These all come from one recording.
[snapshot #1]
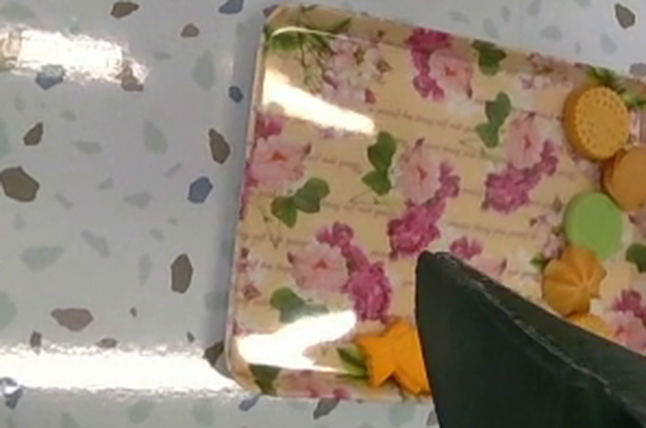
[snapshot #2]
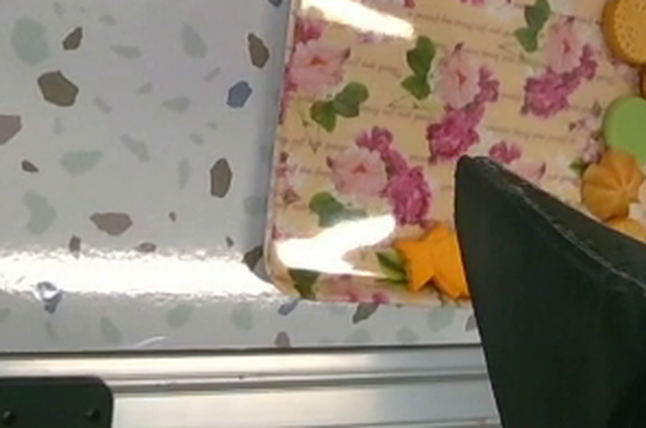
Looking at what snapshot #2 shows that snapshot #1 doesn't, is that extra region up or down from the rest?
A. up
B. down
B. down
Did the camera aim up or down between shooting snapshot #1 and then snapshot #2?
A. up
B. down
B. down
